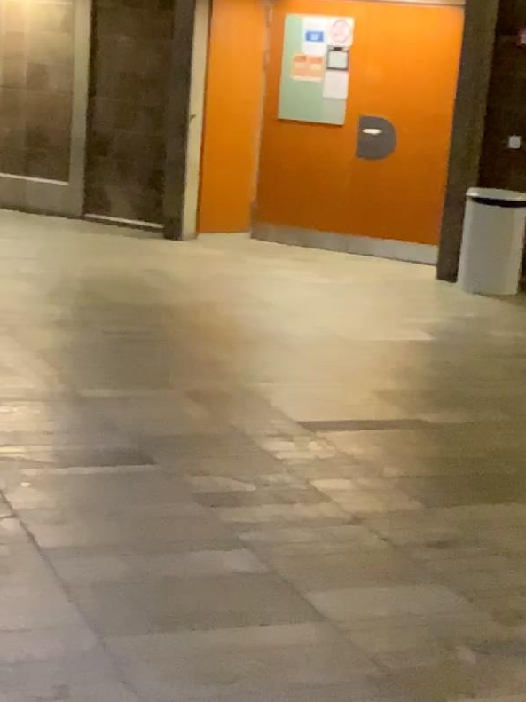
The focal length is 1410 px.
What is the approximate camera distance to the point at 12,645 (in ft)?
10.8

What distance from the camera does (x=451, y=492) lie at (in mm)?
4729

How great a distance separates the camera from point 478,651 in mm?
3458

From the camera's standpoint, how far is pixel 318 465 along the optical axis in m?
4.94

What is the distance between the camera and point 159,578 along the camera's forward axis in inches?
150
